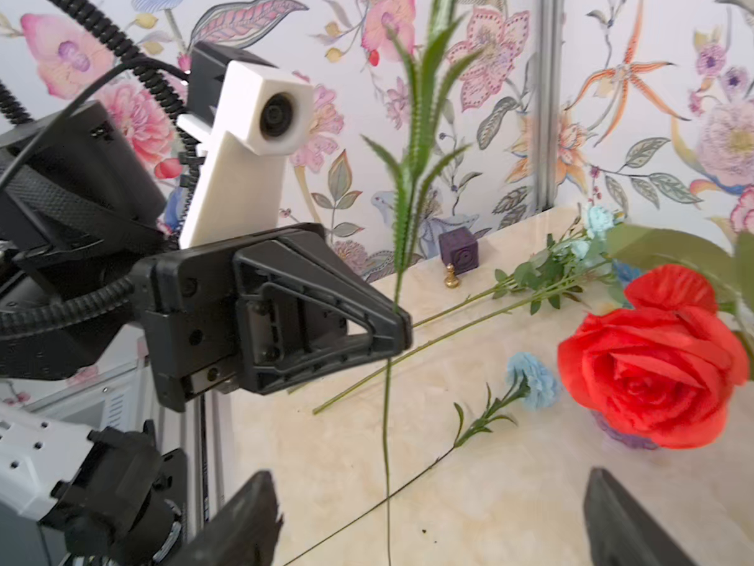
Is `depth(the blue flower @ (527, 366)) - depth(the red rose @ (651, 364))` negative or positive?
positive
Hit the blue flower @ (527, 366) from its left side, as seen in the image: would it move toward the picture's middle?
no
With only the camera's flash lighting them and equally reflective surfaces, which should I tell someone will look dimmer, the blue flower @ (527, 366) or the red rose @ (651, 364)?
the blue flower
